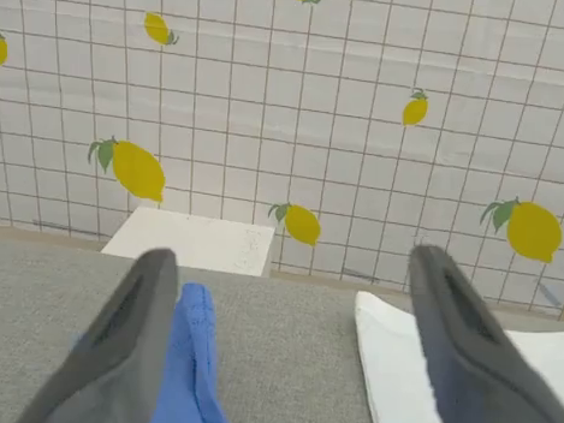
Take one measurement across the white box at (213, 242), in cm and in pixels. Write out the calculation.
Actual size ~ 22.4 cm
Edges: (120, 227), (268, 251)
Size in the image = sqrt((268 - 120)**2 + (251 - 227)**2) = 150 px
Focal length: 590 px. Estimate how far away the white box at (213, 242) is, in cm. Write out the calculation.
Depth = focal length * actual size / size in the image = 590 * 22.4 / 150 = 88.1 cm
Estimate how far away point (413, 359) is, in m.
0.317
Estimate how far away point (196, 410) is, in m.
0.249
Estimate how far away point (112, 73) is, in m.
0.840
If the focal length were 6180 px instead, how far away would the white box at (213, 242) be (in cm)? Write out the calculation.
Depth = focal length * actual size / size in the image = 6180 * 22.4 / 150 = 922.9 cm
